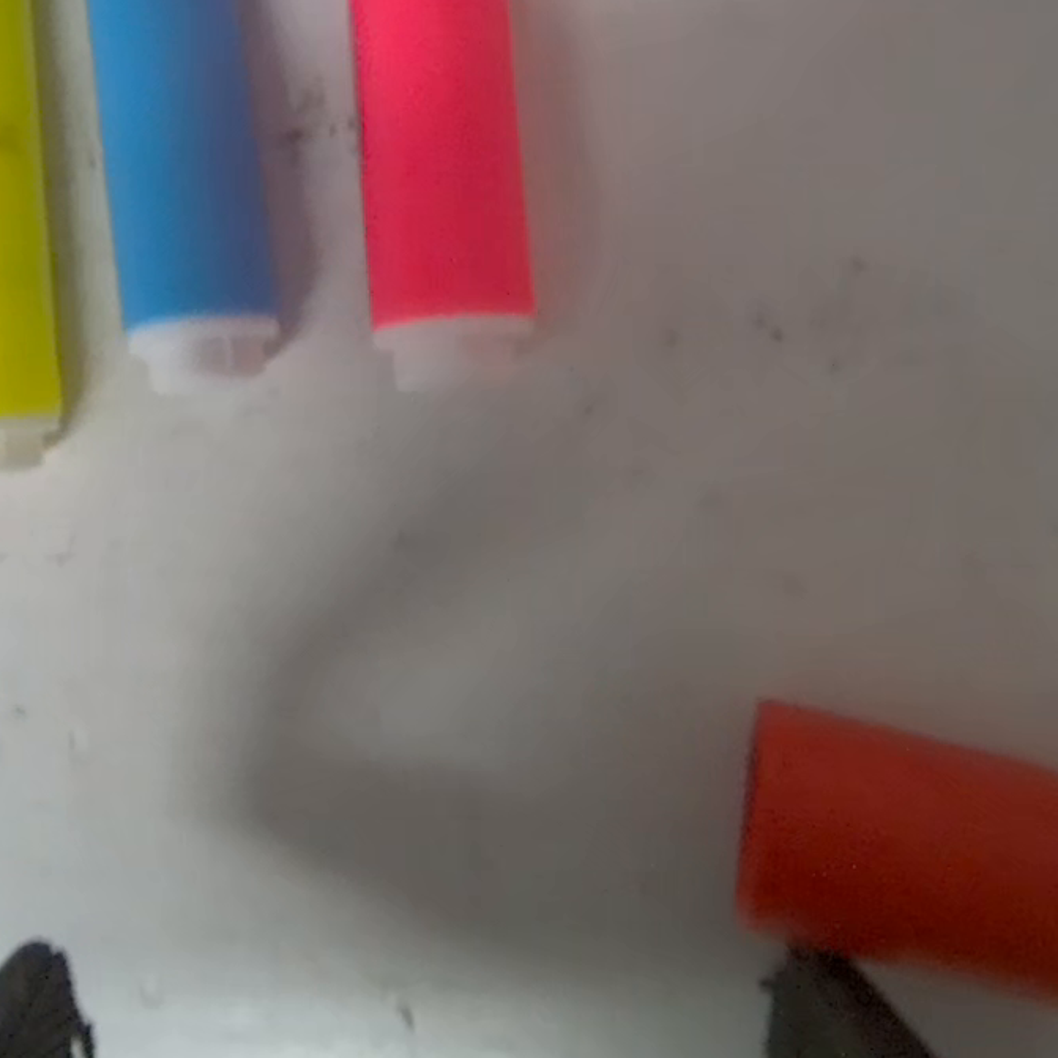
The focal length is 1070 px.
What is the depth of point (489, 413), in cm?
10.6
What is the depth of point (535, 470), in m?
0.105
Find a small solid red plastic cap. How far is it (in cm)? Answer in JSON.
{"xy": [940, 853], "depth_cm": 8.6}
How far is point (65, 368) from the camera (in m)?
0.120
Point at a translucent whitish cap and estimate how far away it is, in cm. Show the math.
Position in the image: (194, 353)
Endpoints: (141, 360), (273, 349)
Span in pixels = √((273 - 141)² + (360 - 349)²) = 132 px
Physical span ≈ 1.3 cm
Distance from the camera = focal length · physical span / span in pixels = 1070 · 1.3 / 132 = 10.5 cm
